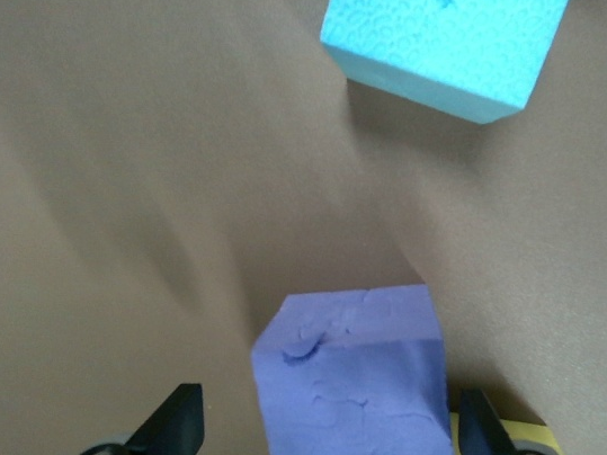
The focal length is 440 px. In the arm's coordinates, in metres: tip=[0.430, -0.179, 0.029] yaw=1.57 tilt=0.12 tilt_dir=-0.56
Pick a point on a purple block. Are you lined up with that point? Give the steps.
Purple block: pixel (357, 403)
Spot straight below the gripper: (332, 409)
Offset right in the picture ~ 0.012 m
Offset up in the picture ~ 0.016 m
Picture right, in the arm's axes = (cos(yaw), sin(yaw)) = (cos(1.57), sin(1.57)) = (0.001, 1.000)
Picture up, in the arm's axes = (-sin(yaw), cos(yaw)) = (-1.000, 0.001)
Move = offset right * picture right + offset up * picture up = 0.012 * (0.001, 1.000) + 0.016 * (-1.000, 0.001) = (-0.016, 0.012) m
New position = tip + move = (0.430, -0.179) + (-0.016, 0.012) = (0.414, -0.167) m
Distance to move = sqrt((-0.016)**2 + 0.012**2) = 0.02000 m
Lined up (within 0.02 m)? 0.02000 >= 0.02, so no
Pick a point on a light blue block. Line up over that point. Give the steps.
Light blue block: pixel (453, 32)
Spot straight below the gripper: (332, 409)
Offset right in the picture ~ 0.039 m
Offset up in the picture ~ 0.124 m
Picture right, in the arm's axes = (cos(yaw), sin(yaw)) = (cos(1.57), sin(1.57)) = (0.001, 1.000)
Picture up, in the arm's axes = (-sin(yaw), cos(yaw)) = (-1.000, 0.001)
Move = offset right * picture right + offset up * picture up = 0.039 * (0.001, 1.000) + 0.124 * (-1.000, 0.001) = (-0.124, 0.039) m
New position = tip + move = (0.430, -0.179) + (-0.124, 0.039) = (0.306, -0.140) m
Distance to move = sqrt((-0.124)**2 + 0.039**2) = 0.130 m
Lined up already (within 0.02 m)? 0.130 >= 0.02, so no
